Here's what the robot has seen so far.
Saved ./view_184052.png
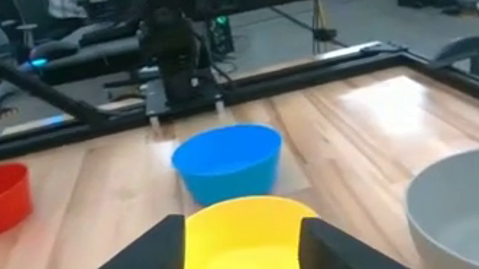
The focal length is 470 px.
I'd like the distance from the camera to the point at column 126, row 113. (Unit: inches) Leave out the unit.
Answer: 30.1
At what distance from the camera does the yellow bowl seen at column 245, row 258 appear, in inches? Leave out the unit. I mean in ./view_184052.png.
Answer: 15.2
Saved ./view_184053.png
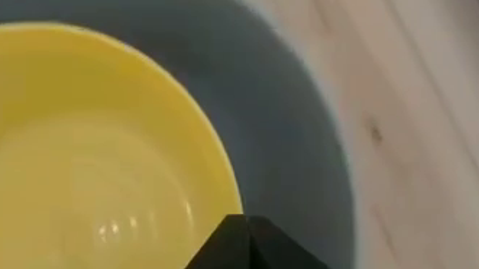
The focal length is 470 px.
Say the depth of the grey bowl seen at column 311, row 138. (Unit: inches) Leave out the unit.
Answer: 5.8
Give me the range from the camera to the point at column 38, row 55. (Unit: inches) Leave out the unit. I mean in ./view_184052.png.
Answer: 44.3
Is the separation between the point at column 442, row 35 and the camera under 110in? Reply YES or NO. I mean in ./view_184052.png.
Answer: NO.
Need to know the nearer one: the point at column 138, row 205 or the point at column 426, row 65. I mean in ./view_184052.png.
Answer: point at column 138, row 205
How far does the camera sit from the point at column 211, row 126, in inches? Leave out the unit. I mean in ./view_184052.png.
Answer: 27.5
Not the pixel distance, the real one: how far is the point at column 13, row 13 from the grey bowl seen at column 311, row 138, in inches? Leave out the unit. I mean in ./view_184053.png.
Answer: 3.8
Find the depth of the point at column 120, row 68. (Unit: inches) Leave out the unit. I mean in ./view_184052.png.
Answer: 43.2
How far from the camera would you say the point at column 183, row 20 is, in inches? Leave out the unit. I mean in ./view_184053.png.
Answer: 5.6
